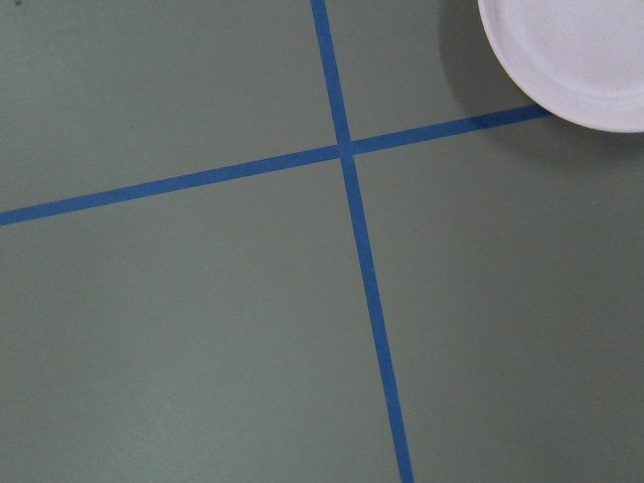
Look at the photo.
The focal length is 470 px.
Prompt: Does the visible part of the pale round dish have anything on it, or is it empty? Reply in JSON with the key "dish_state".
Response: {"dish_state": "empty"}

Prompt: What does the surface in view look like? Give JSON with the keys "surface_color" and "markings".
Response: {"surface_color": "grey", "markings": "two blue lines that cross"}

Prompt: What depth would a depth sensor at the camera report for the crossing blue tape lines at (347,150)?
Response: approximately 33.9 centimeters

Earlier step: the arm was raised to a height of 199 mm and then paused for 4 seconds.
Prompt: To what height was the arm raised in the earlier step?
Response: The arm was raised to a height of 199 mm.

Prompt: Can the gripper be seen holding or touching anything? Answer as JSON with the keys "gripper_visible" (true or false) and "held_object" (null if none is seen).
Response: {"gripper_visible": false, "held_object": null}

